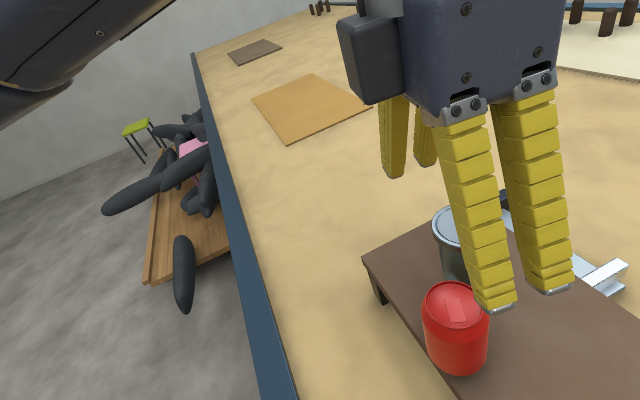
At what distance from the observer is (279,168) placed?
0.97m

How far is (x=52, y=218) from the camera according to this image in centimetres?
334.0

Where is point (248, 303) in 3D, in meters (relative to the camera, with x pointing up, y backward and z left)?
(-0.191, -0.584, 0.132)

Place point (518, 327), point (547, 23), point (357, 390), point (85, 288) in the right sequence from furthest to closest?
point (85, 288) > point (357, 390) > point (518, 327) > point (547, 23)

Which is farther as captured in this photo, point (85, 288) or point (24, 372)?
point (85, 288)

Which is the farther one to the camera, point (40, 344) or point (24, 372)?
point (40, 344)

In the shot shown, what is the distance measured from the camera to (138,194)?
2426 mm

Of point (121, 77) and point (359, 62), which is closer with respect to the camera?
point (359, 62)

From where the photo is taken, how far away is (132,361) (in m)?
1.66

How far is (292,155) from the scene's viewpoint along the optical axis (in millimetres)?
1009

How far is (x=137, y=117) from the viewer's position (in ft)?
14.19

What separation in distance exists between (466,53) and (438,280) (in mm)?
358

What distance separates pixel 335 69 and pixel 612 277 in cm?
141.3

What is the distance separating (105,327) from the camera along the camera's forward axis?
1900 millimetres

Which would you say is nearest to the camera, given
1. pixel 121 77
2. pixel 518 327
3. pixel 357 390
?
pixel 518 327

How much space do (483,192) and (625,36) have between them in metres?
1.29

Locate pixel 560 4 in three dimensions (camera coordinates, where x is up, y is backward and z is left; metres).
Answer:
(0.070, -0.113, -0.086)

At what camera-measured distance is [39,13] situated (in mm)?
134

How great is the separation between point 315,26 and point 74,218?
2.98 meters

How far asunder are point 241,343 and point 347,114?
1.20 metres

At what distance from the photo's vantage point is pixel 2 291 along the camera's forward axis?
2.53 metres

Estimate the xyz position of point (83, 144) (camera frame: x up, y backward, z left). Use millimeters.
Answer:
(748, -4258, 3186)

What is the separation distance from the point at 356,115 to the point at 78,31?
100.7 cm
